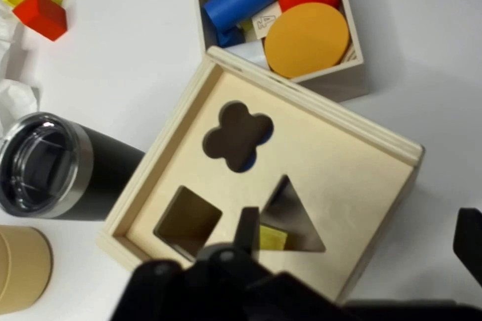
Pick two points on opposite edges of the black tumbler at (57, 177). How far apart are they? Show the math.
Real span ≈ 6.5 cm
Opposite edges: (41, 217), (79, 124)
Apparent span = √((79 - 41)² + (217 - 124)²) = 100 px
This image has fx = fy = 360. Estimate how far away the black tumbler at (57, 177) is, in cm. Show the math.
Depth = focal length · real span / apparent span = 360 · 6.5 / 100 = 23.4 cm
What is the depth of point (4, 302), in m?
0.351
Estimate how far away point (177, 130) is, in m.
0.220
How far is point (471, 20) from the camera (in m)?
0.316
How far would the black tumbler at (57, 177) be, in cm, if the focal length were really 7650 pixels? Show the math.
Depth = focal length · real span / apparent span = 7650 · 6.5 / 100 = 497.2 cm
